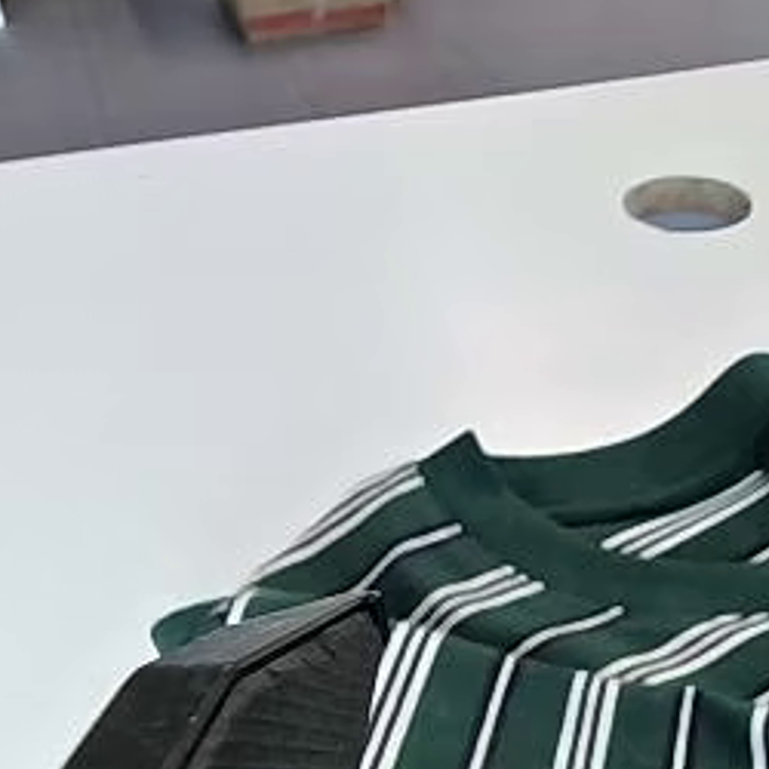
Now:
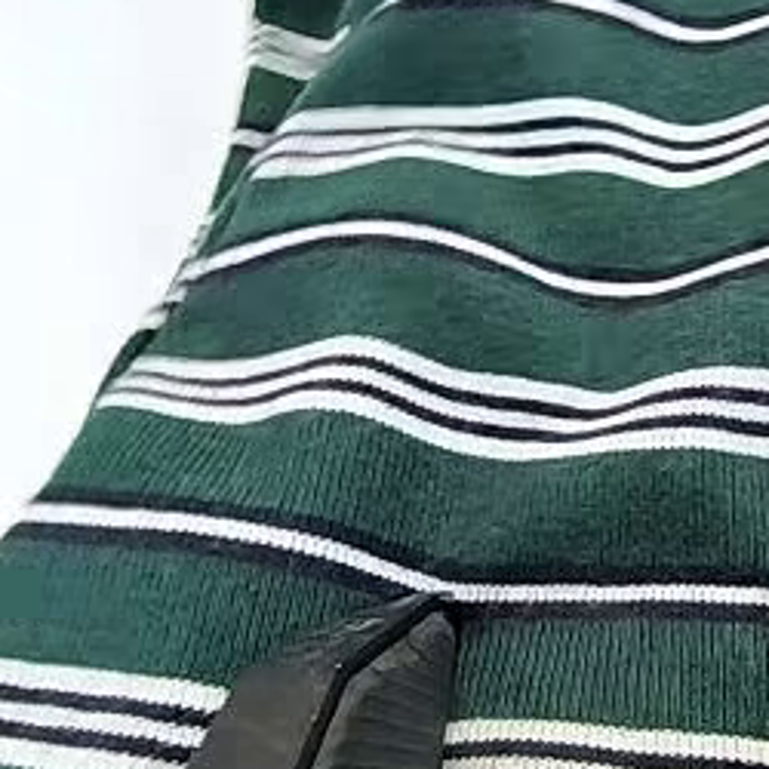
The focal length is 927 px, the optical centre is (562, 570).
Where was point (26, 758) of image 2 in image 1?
out of view
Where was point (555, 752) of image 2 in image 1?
moved
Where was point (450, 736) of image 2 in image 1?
moved
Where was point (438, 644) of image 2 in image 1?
on the gripper
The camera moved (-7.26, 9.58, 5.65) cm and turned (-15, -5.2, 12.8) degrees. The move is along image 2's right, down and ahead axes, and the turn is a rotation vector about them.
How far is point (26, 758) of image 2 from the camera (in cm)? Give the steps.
In image 1: out of view, so can't triangulate
Depth ≈ 9.5 cm
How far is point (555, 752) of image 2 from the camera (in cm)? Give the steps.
In image 1: it moved, so can't triangulate
Depth ≈ 9.6 cm
